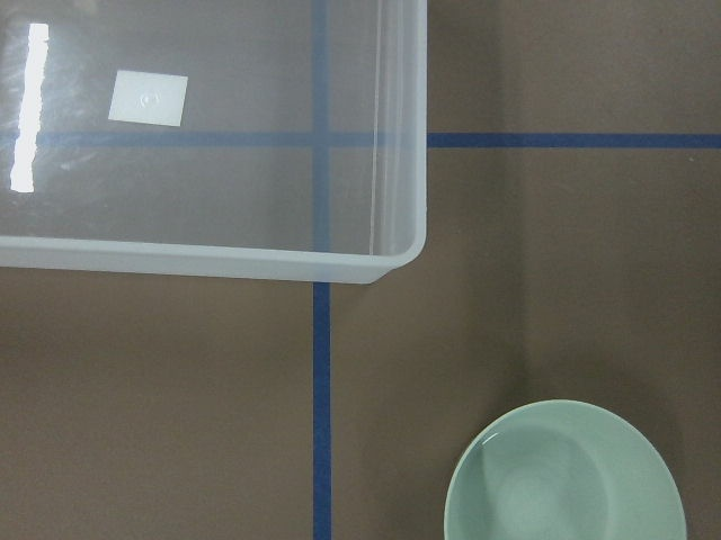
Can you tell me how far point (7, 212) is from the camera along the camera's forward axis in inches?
12.29

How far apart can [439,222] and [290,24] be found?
16.5 centimetres

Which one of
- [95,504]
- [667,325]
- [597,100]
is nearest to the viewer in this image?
[95,504]

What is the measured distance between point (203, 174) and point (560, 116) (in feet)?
0.760

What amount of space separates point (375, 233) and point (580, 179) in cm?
13.6

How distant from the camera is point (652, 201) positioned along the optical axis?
0.333m

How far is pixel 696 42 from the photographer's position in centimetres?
35.7

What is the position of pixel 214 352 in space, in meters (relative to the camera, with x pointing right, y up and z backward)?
(-0.085, -0.046, -0.303)

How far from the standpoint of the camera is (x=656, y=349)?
1.033ft

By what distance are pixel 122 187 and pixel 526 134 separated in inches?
10.06

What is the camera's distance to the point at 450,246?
321 millimetres

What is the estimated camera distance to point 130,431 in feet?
0.959

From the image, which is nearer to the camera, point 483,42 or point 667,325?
point 667,325

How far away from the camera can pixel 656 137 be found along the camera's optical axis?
0.342 metres

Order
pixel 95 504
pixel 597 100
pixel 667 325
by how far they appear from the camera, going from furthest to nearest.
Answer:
pixel 597 100, pixel 667 325, pixel 95 504

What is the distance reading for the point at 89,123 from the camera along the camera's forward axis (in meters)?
0.325

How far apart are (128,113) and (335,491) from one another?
260mm

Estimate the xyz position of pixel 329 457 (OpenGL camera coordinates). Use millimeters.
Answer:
(-18, -104, -295)

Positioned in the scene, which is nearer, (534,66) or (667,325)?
(667,325)

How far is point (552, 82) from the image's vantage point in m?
0.346

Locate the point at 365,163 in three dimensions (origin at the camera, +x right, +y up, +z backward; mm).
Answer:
(3, 69, -328)

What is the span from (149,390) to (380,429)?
5.23 inches

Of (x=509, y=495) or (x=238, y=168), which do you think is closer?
(x=509, y=495)
